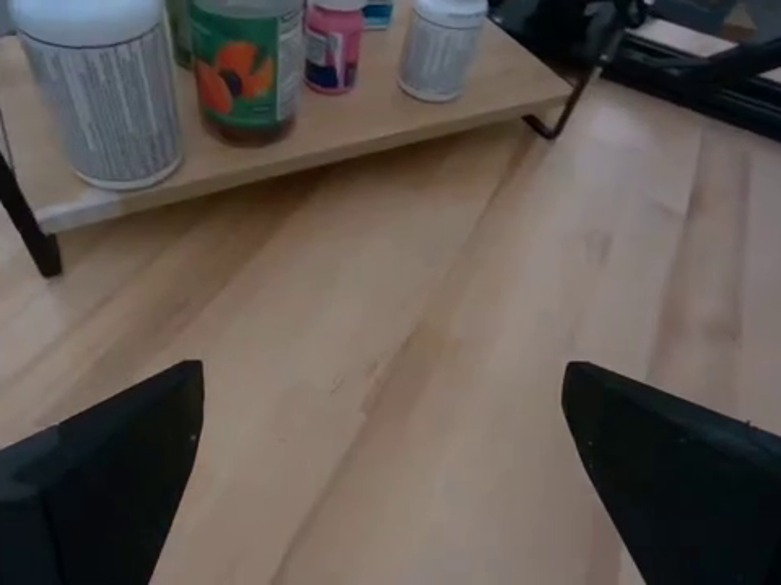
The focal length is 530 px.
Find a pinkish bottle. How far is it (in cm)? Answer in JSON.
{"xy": [326, 30], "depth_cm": 33.7}
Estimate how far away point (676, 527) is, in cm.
7.7
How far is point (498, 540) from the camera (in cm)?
24.9
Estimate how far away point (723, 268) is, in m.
0.378
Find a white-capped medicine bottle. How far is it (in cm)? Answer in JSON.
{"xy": [93, 39], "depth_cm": 22.7}
